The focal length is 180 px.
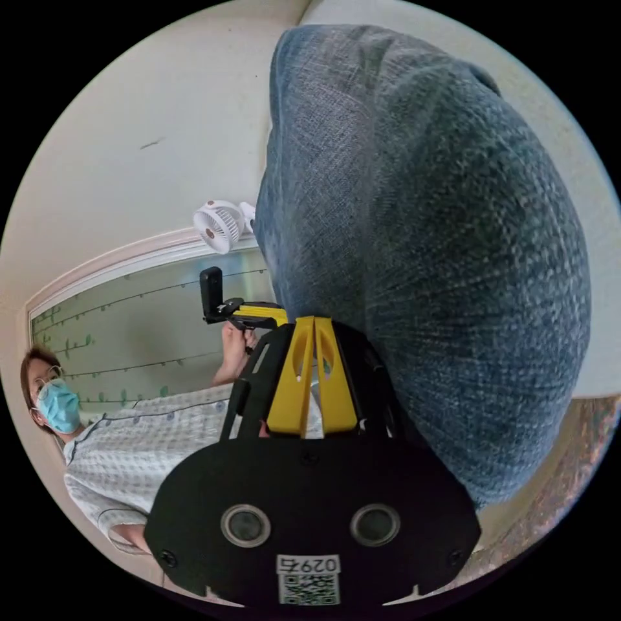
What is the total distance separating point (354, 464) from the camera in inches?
1.62

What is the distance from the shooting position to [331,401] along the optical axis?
0.067 metres

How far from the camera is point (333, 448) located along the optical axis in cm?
4.6

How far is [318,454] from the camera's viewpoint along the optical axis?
0.146 feet

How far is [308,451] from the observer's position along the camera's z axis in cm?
4.6

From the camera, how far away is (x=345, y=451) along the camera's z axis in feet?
0.149
